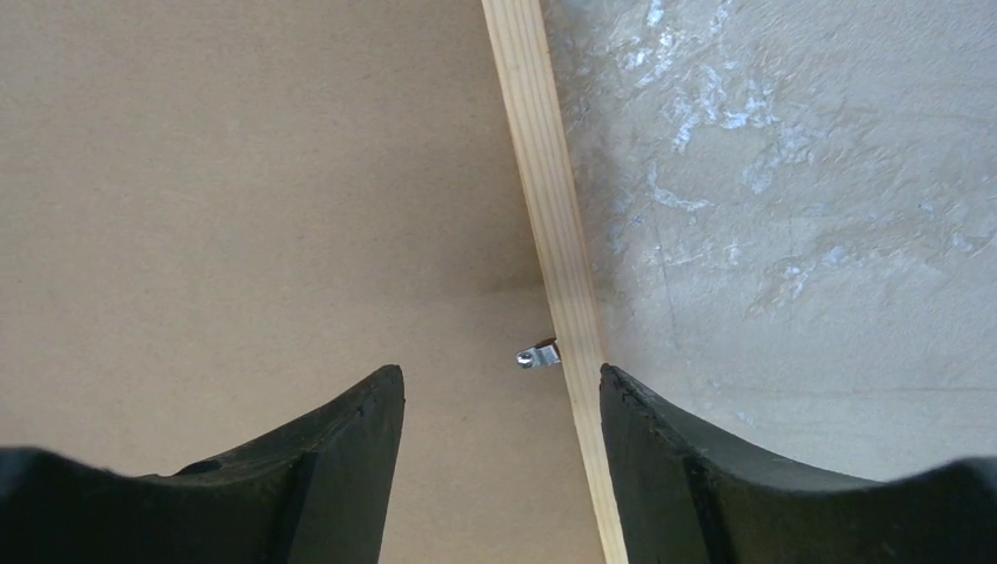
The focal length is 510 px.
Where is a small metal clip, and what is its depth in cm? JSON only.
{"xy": [541, 355], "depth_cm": 19.3}
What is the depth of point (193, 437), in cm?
22.4
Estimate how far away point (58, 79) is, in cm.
16.4
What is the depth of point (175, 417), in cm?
22.0
